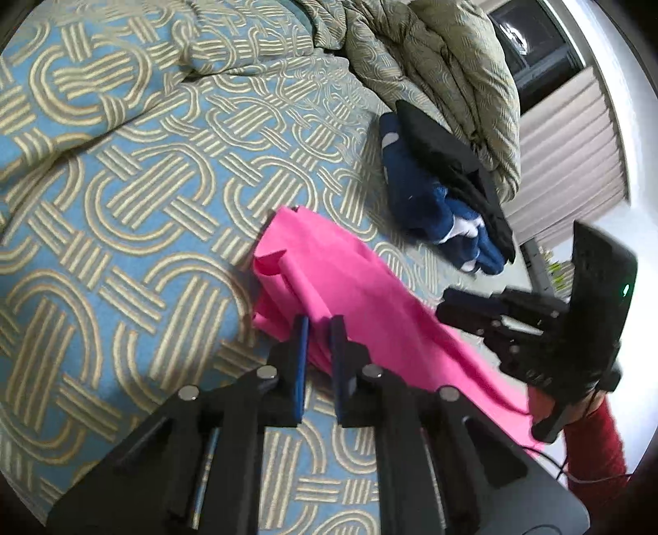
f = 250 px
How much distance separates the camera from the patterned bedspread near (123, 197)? It's 4.2 inches away.
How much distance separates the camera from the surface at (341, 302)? It's 6.6 inches away.
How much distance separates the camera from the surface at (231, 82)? It's 7.3 inches away.
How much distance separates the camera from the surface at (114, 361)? It's 3.0 inches away.
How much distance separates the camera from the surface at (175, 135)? It's 5.5 inches away.
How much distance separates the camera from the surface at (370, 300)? It's 7.0 inches away.
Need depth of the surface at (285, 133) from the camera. It's 8.3 inches away.
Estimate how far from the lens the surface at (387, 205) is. That's 10.6 inches.
